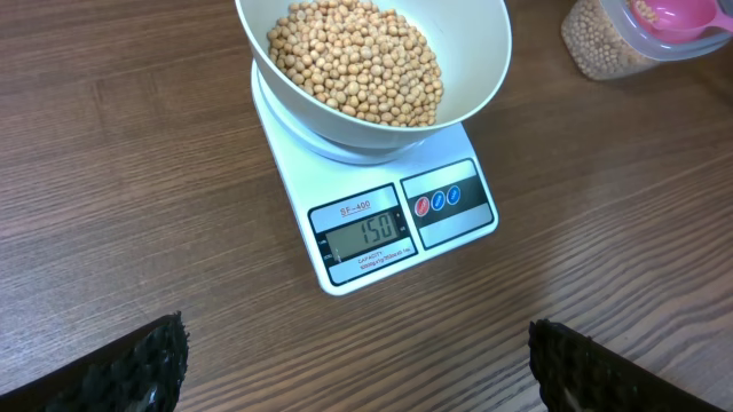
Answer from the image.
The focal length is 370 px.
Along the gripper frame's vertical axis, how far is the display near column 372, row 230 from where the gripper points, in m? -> In the gripper frame, the vertical correction needed to align with the display near column 372, row 230 is 0.059 m down.
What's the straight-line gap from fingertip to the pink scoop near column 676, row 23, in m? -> Something like 0.440 m.
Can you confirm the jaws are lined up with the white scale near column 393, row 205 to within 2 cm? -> no
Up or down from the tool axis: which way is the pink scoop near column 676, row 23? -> To aim directly at the pink scoop near column 676, row 23, the end effector must shift, in its own frame, up.
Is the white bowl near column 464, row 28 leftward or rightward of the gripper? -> Easy: right.
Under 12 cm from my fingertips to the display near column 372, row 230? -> no
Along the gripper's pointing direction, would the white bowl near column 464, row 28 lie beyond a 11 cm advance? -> yes
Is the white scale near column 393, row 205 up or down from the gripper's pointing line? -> Shift down.
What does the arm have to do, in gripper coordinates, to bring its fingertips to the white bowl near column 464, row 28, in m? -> Shift 0.069 m to the right, 0.071 m up and 0.222 m forward.
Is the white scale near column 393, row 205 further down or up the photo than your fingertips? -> The white scale near column 393, row 205 is further up in the photo.
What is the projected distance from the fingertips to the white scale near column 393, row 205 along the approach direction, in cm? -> The white scale near column 393, row 205: 17.3 cm.
